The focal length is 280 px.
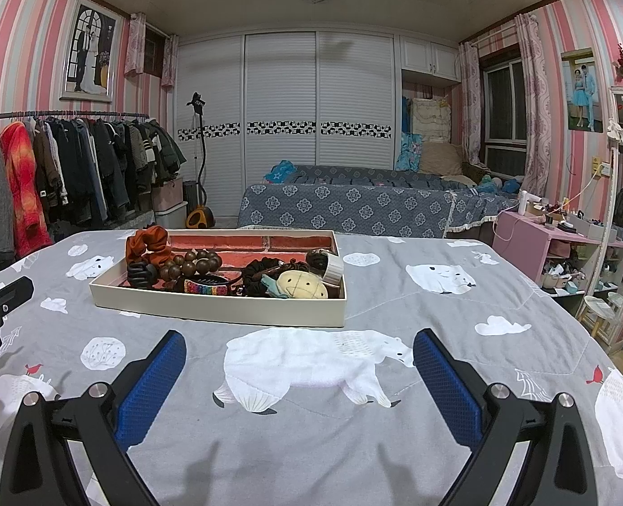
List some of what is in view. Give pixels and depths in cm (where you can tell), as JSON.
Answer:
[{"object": "pink side table", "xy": [558, 243]}, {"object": "yellow plush clip", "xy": [300, 285], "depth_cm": 29.5}, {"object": "cloth", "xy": [454, 317], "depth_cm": 29.1}]

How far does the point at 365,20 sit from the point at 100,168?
3.369 meters

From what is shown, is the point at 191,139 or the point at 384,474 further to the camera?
the point at 191,139

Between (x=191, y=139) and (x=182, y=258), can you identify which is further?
(x=191, y=139)

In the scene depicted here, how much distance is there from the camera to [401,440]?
0.152 m

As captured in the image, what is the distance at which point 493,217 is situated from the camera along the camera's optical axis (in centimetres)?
154.4

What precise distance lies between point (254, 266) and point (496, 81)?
3.743 meters

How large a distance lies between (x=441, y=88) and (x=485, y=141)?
1046mm

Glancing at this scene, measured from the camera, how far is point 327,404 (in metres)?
0.189

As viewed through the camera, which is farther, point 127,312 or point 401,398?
point 127,312

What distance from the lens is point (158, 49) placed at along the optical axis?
8.134ft

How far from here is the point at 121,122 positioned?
172.4 cm

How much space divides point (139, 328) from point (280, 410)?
0.631ft

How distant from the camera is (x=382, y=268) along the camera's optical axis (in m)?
0.415

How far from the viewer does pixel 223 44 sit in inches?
109.08

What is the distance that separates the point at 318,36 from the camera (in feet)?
9.075

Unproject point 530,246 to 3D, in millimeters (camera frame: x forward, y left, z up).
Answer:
(1254, -1290, 43)

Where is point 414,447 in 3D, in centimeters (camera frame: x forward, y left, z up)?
(14.5, -7.2, -13.1)
